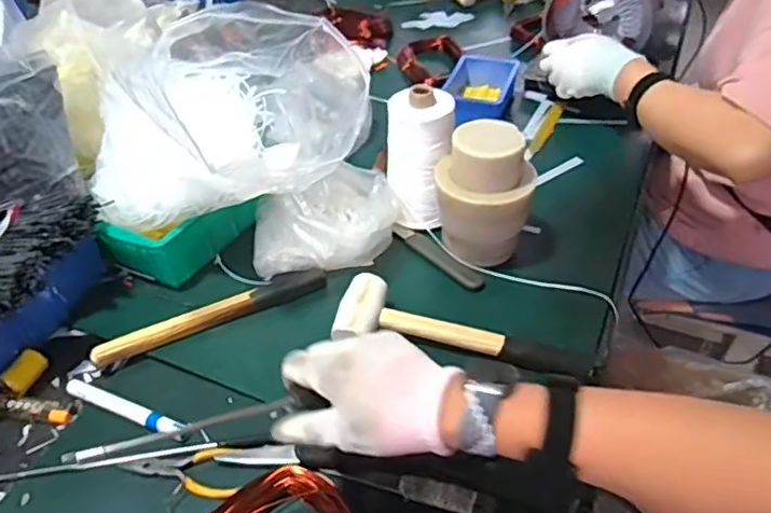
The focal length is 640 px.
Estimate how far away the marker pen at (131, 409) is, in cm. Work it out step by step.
Edge pixels: (67, 384), (176, 432)
True size parallel to the image plane ≈ 11.7 cm
Size in the image = √((176 − 67)² + (432 − 384)²) = 119 px
Depth = focal length × true size ÷ size in the image = 640 × 11.7 ÷ 119 = 62.9 cm
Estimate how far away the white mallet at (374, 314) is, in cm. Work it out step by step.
Edge pixels: (333, 320), (597, 367)
True size parallel to the image plane ≈ 27.8 cm
Size in the image = √((597 − 333)² + (367 − 320)²) = 268 px
Depth = focal length × true size ÷ size in the image = 640 × 27.8 ÷ 268 = 66.4 cm
